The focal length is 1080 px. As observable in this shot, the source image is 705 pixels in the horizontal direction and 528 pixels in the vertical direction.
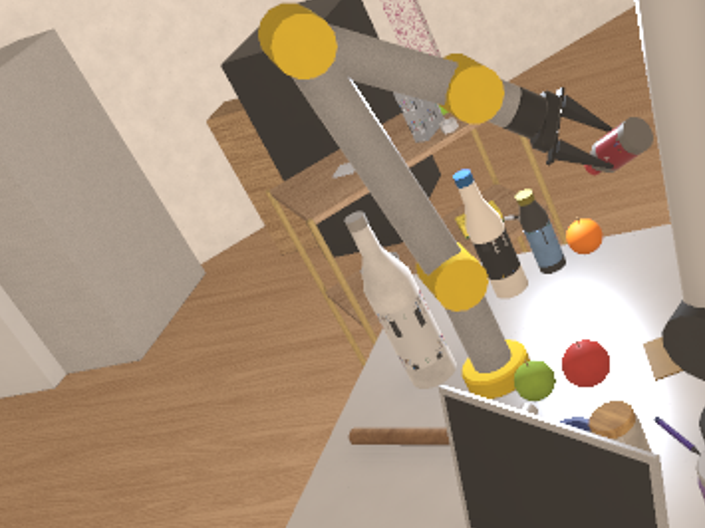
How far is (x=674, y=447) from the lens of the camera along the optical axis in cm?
133.1

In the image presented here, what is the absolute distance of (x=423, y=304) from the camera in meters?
1.645

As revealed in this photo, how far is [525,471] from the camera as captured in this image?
121.6 cm

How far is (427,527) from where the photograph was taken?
4.670ft

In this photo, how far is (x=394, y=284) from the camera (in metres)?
1.605

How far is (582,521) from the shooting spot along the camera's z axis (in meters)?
1.160

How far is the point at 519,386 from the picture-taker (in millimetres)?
1519
